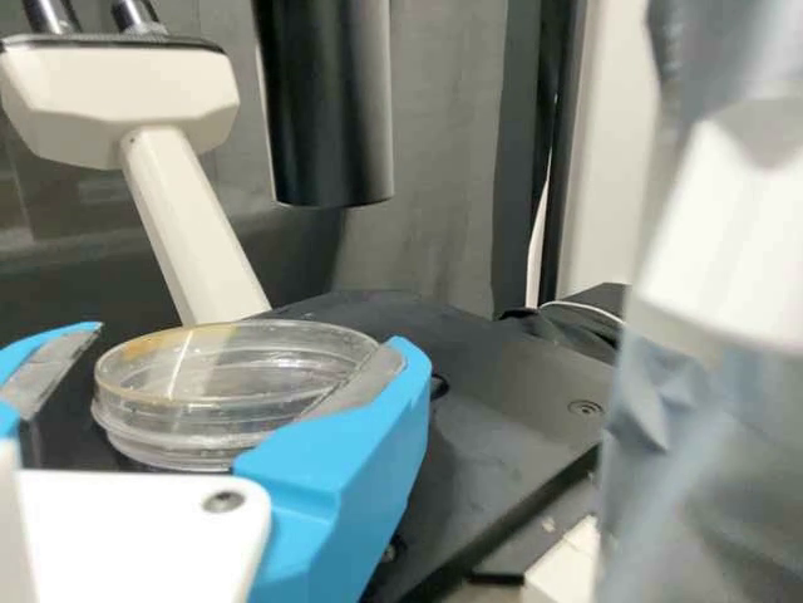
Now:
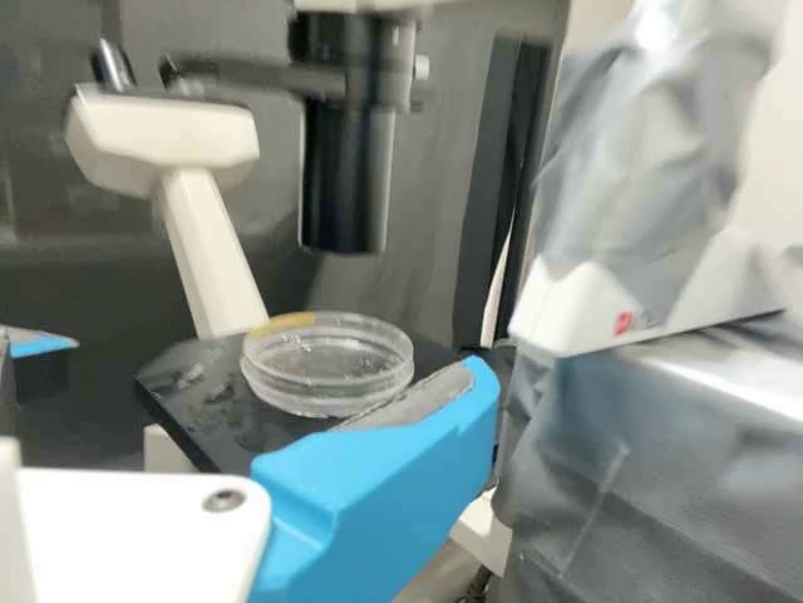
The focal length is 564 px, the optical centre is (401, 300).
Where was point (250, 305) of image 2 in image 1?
[243, 289]
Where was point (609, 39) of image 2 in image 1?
out of view
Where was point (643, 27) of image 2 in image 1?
out of view
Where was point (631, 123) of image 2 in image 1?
out of view
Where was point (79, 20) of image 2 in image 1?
out of view
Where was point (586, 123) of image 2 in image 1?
out of view
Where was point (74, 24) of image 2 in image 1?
out of view
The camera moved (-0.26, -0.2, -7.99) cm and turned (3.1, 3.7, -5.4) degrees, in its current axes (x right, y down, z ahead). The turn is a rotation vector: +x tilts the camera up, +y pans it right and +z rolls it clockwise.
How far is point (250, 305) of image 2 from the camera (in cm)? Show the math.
In image 1: (243, 289)
Lens distortion: small
Corrected for the turn = (243, 289) rotated by (-3.1, -3.7, 5.4) degrees = (203, 303)
Shift in x = 203 - 250 = -47 px
Pixels from centre = 203 - 401 = -198 px
Depth = (focal length × move right - pixels from centre × move ahead) / shift = (564 × (-0.26) - (-198) × (-7.99)) / (-47) = (-146.64 - 1582.02) / (-47) = -1728.66 / (-47) = 36.8 cm
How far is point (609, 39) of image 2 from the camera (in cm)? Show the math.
In image 1: out of view, so can't triangulate
Estimated depth ≈ 13.4 cm
